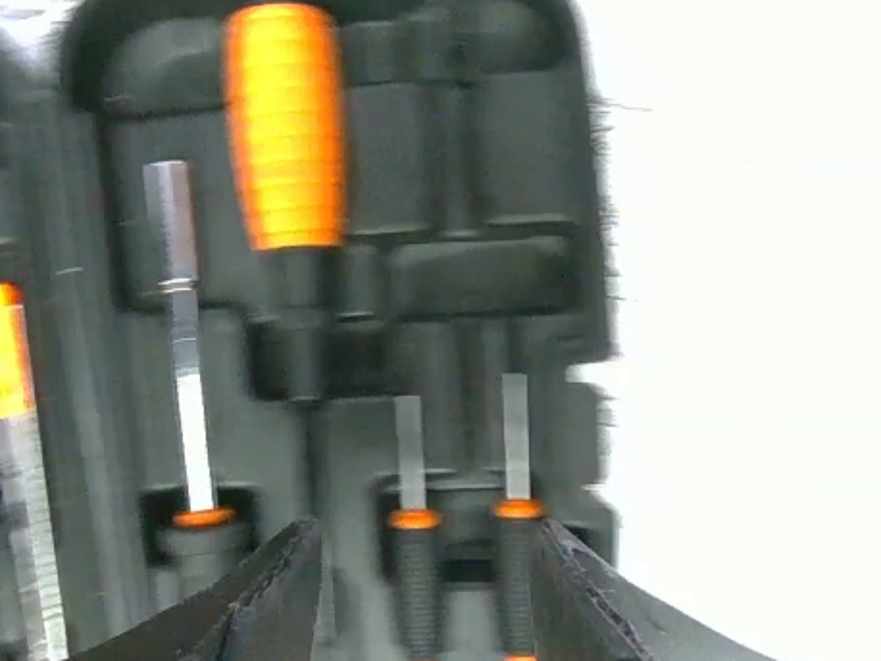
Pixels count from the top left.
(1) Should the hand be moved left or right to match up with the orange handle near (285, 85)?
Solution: left
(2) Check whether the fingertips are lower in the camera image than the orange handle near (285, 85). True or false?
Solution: true
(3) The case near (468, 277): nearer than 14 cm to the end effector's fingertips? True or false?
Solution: true
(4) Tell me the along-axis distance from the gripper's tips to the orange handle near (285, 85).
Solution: approximately 0.115 m
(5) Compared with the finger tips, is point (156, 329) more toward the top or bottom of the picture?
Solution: top
